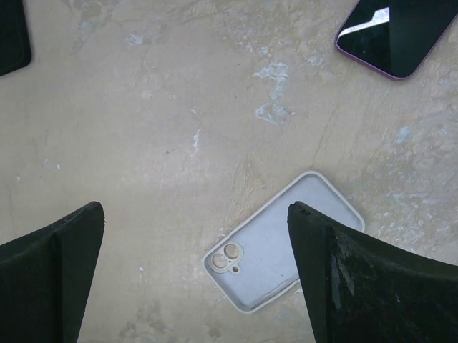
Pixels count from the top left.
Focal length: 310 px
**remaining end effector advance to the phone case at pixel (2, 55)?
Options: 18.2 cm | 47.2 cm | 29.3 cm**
29.3 cm

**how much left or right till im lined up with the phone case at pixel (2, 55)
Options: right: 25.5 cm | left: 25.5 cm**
left: 25.5 cm

